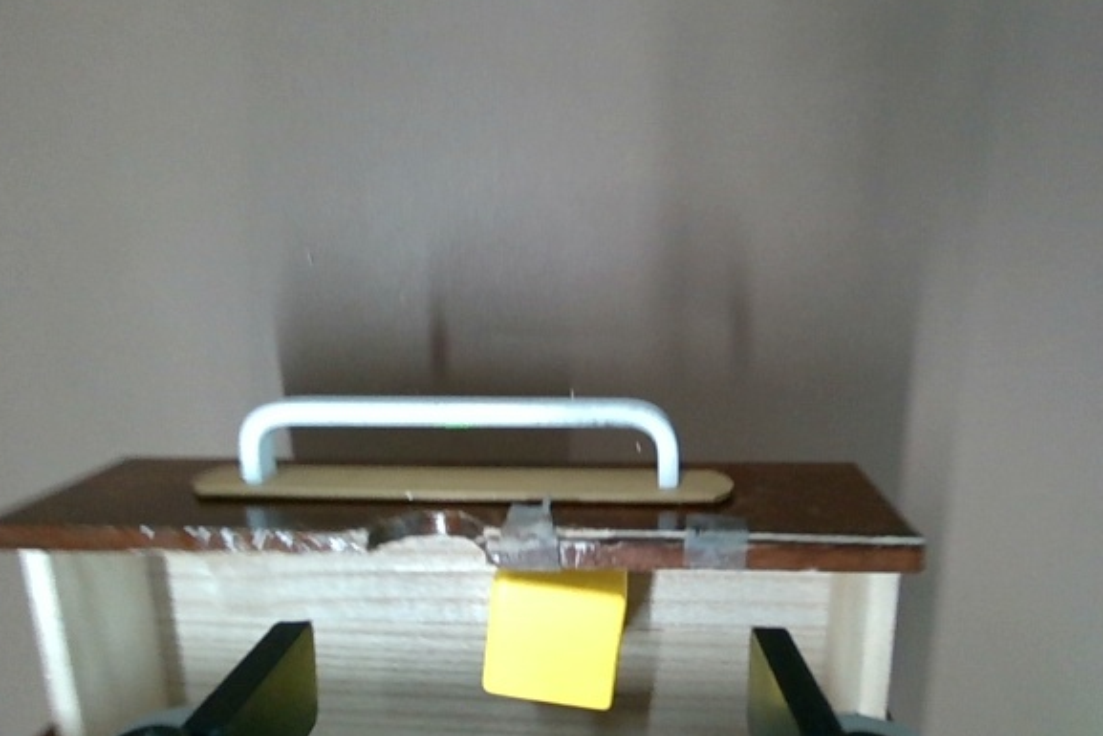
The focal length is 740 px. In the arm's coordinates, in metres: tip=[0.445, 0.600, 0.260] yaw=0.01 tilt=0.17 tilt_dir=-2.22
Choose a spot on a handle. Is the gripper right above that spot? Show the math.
Handle: pixel (297, 411)
Going straight down, the gripper lands at: (614, 362)
Gap right in the image ≈ -0.110 m
Gap up in the image ≈ 0.016 m, after correcting for the viewing angle (in raw pixels, the point is below the landing spot)
Image right, in the arm's axes = (cos(yaw), sin(yaw)) = (cos(0.01), sin(0.01)) = (1.000, 0.010)
Image up, in the arm's axes = (-sin(yaw), cos(yaw)) = (-0.010, 1.000)
Move = gap right × image right + gap up × image up = -0.110 × (1.000, 0.010) + 0.016 × (-0.010, 1.000) = (-0.110, 0.015) m
Target = tip + move = (0.445, 0.600) + (-0.110, 0.015) = (0.335, 0.615) m
Distance to move = √((-0.110)² + 0.015²) = 0.111 m
Lined up (within 0.02 m)? 0.111 ≥ 0.02, so no
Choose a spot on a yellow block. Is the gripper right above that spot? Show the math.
Yellow block: pixel (555, 622)
Going straight down, the gripper lands at: (614, 362)
Gap right in the image ≈ -0.011 m
Gap up in the image ≈ -0.058 m
Image right, in the arm's axes = (cos(yaw), sin(yaw)) = (cos(0.01), sin(0.01)) = (1.000, 0.010)
Image up, in the arm's axes = (-sin(yaw), cos(yaw)) = (-0.010, 1.000)
Move = gap right × image right + gap up × image up = -0.011 × (1.000, 0.010) + (-0.058) × (-0.010, 1.000) = (-0.010, -0.058) m
Target = tip + move = (0.445, 0.600) + (-0.010, -0.058) = (0.435, 0.542) m
Distance to move = √((-0.010)² + (-0.058)²) = 0.059 m
Lined up (within 0.02 m)? 0.059 ≥ 0.02, so no
